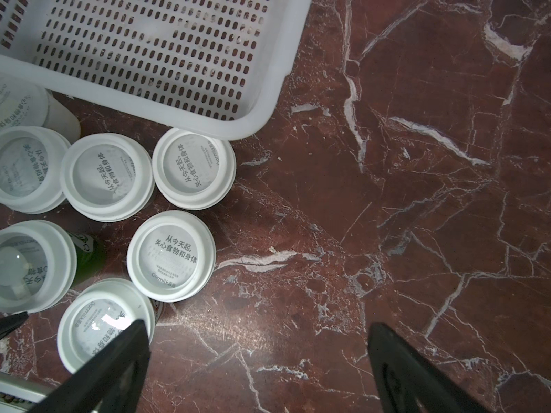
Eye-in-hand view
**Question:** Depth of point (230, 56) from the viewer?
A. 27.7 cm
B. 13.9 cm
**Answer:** A

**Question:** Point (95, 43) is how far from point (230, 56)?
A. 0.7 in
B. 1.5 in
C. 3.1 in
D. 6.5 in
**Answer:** D

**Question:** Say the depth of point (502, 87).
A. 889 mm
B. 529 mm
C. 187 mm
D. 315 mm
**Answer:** D

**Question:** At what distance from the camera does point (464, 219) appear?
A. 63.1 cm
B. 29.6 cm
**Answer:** B

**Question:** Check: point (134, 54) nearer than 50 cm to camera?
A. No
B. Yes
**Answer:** B

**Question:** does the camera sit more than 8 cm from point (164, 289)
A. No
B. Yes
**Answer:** B

